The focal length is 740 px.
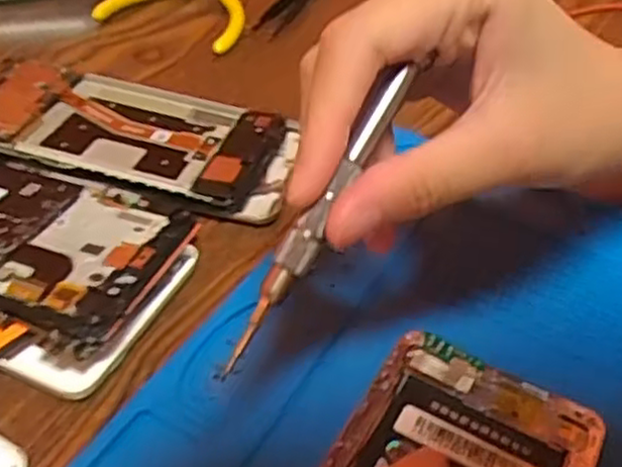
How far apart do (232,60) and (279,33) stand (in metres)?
0.035

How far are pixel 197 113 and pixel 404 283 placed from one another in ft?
0.449

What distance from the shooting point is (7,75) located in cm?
36.1

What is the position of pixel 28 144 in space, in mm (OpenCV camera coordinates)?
(-123, -39, 322)

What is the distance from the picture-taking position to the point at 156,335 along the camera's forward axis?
0.853 feet

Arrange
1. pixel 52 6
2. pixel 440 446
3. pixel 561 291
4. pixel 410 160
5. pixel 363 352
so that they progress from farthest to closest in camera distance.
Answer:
pixel 52 6, pixel 561 291, pixel 363 352, pixel 440 446, pixel 410 160

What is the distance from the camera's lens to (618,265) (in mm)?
307

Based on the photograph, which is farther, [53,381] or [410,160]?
[53,381]

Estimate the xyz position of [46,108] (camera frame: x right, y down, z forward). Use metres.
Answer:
(-0.123, -0.058, 0.344)

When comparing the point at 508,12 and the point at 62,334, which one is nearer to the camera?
the point at 508,12

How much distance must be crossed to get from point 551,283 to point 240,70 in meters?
0.206

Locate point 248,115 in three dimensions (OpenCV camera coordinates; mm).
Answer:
(-29, -55, 346)

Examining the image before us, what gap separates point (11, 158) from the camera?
1.034 feet

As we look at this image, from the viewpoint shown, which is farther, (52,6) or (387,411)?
(52,6)

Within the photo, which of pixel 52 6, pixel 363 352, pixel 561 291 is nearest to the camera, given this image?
pixel 363 352

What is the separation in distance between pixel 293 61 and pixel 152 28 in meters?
0.085

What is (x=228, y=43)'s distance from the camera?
41.3 cm

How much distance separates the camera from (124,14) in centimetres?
43.4

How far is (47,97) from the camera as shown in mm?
345

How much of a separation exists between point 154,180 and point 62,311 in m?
0.085

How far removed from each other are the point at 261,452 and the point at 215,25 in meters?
0.291

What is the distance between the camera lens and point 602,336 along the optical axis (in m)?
0.279

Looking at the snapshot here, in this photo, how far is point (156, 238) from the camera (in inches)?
10.89
